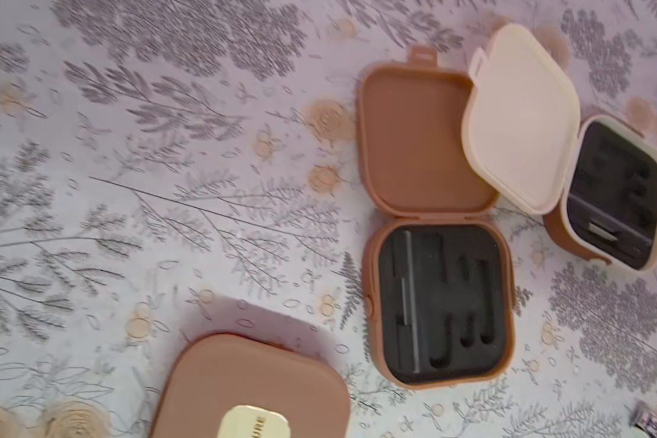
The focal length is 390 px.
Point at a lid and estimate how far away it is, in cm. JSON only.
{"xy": [524, 109], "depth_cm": 28.2}
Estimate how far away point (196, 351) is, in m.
0.210
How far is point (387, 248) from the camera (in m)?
0.262
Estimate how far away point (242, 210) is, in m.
0.249
